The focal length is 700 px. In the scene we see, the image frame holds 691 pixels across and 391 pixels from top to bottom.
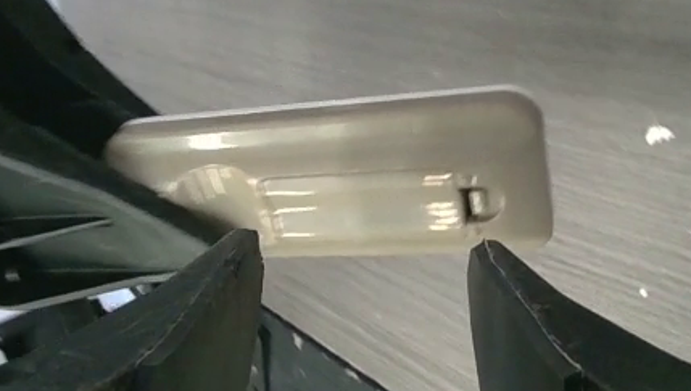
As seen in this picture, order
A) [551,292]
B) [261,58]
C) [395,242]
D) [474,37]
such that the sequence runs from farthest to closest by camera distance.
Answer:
[261,58] → [474,37] → [395,242] → [551,292]

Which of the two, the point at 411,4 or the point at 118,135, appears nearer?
the point at 118,135

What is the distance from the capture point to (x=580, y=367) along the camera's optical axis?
7.4 cm

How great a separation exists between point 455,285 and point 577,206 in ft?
0.29

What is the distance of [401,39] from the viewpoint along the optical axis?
326 mm

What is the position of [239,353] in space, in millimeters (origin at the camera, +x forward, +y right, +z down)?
(121, -18, 27)

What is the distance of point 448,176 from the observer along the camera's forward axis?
0.18 metres

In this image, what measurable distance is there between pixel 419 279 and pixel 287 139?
0.19m

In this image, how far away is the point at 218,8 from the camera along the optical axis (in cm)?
44.3

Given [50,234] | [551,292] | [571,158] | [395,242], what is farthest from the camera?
[571,158]

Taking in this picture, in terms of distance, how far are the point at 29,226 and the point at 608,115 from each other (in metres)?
0.20

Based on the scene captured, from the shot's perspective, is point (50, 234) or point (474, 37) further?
point (474, 37)

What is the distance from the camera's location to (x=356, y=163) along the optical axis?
186 mm

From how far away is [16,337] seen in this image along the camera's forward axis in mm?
486

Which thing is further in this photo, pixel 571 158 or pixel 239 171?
pixel 571 158

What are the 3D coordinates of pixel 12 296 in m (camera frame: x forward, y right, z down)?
(0.230, -0.107, 0.032)

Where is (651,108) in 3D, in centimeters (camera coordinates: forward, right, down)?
(24.1, 10.9, -3.1)

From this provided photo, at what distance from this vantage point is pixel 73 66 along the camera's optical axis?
0.754ft

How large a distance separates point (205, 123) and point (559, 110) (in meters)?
0.14

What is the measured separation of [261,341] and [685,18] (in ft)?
1.23

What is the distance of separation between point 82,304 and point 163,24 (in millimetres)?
206

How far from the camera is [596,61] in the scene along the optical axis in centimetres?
25.2

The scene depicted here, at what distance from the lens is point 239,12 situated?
426 millimetres
